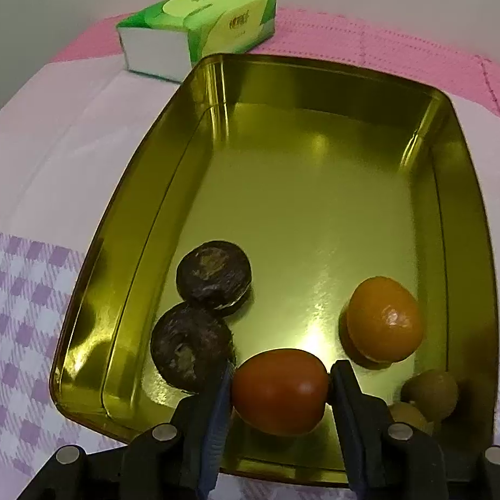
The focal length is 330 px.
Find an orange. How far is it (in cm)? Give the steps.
Location: (385, 320)
Endpoints: (355, 349), (411, 293)
Size in pixels = sqrt((411 - 355)^2 + (349 - 293)^2) = 79 px
Physical size: about 3.6 cm
Distance = focal length * physical size / size in pixels = 330 * 3.6 / 79 = 15.0 cm
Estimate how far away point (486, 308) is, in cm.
12.8
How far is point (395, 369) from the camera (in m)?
0.159
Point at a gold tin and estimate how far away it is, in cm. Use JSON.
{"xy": [199, 96], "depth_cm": 19.8}
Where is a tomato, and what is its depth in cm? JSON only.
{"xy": [279, 390], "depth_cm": 10.3}
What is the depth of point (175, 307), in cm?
13.9
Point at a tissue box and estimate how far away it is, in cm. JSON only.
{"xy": [199, 30], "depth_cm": 20.0}
